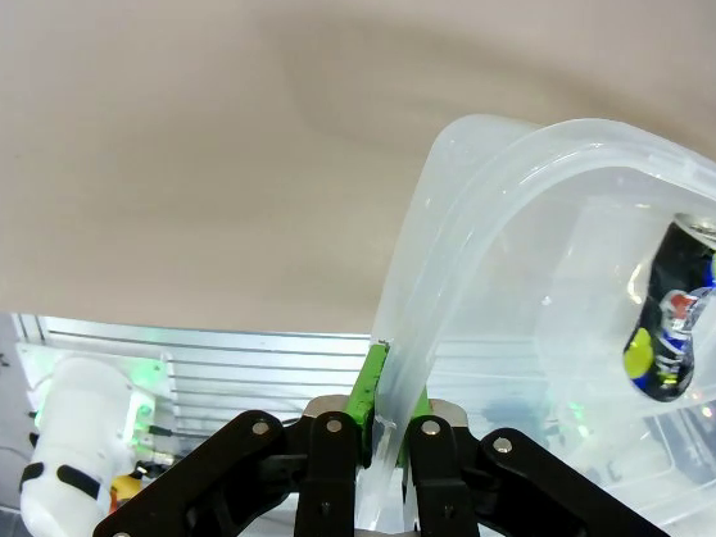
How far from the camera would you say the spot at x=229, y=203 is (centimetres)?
About 32.4 centimeters.
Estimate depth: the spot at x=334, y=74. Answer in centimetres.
About 28.4 centimeters.
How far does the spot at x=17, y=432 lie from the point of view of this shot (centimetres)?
About 166.8 centimeters.
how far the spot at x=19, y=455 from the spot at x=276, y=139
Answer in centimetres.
About 242.9 centimeters.
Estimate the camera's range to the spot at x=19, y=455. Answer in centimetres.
About 176.0 centimeters.
